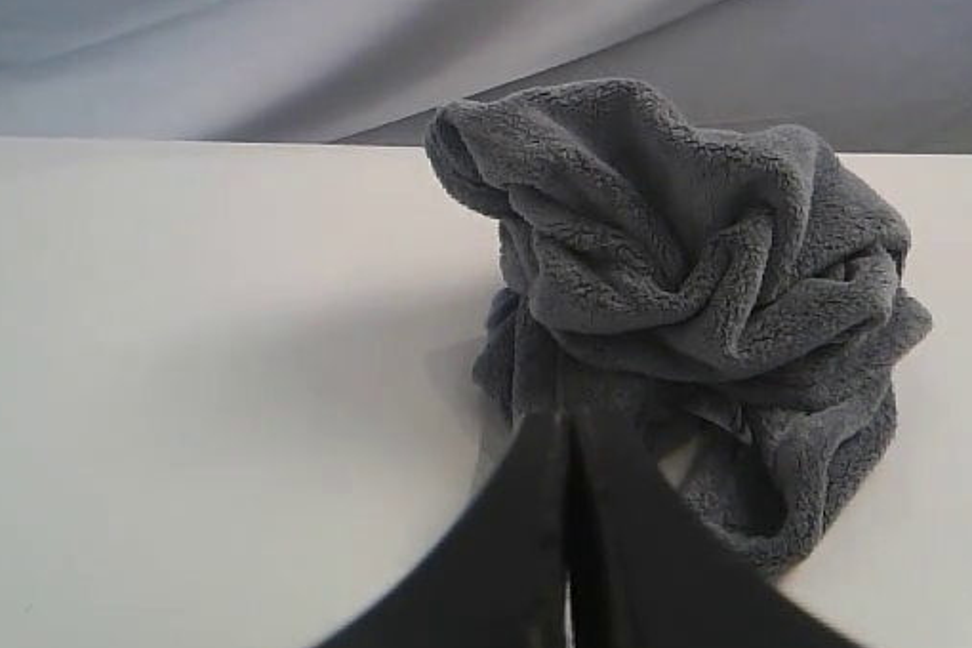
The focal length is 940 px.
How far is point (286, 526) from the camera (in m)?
0.381
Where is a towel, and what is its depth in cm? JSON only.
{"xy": [704, 277], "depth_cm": 38.1}
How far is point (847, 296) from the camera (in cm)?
38.0
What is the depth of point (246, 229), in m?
0.604
